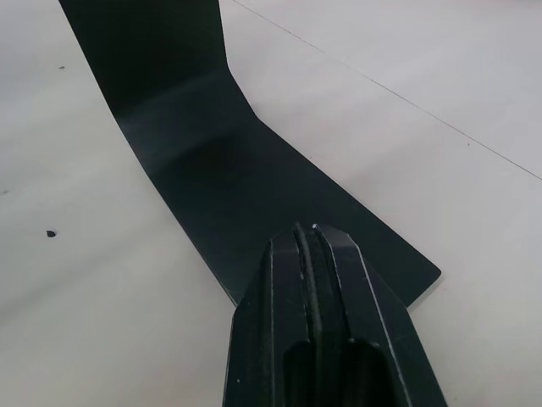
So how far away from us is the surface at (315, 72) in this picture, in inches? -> Approximately 6.5 in.
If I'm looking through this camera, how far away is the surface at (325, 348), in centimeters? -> It's about 5.8 cm away.
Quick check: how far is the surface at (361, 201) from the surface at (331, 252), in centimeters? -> Looks like 5.2 cm.
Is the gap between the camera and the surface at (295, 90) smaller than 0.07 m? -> no
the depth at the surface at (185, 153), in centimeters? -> It's about 13.3 cm away.
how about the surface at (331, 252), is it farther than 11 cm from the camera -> no
